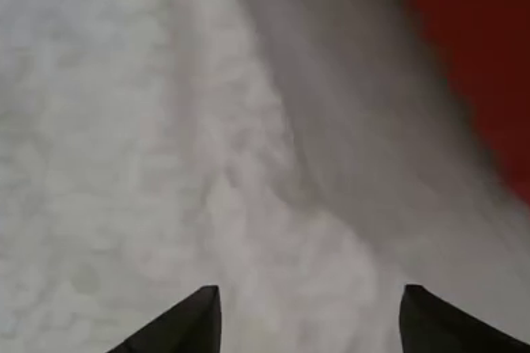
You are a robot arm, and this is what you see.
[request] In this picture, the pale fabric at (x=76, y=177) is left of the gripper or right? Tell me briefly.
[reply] Relative to the gripper, the pale fabric at (x=76, y=177) is on the left.
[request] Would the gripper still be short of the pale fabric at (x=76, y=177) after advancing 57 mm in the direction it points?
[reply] yes
